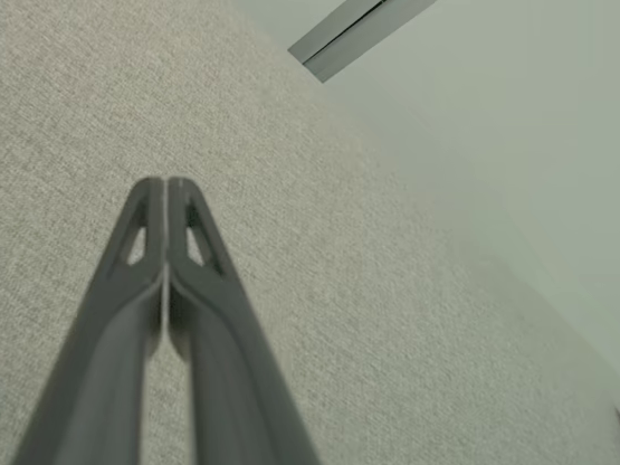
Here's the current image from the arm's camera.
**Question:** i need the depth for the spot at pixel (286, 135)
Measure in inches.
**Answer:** 13.3 in

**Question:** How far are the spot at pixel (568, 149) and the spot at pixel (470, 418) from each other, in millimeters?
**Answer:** 632 mm

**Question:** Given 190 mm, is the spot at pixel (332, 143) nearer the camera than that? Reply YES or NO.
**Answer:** NO

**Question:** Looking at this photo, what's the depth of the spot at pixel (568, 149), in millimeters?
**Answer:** 876 mm

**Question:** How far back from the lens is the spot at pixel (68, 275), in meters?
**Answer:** 0.171 m

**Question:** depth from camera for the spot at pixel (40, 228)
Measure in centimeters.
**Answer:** 16.9 cm

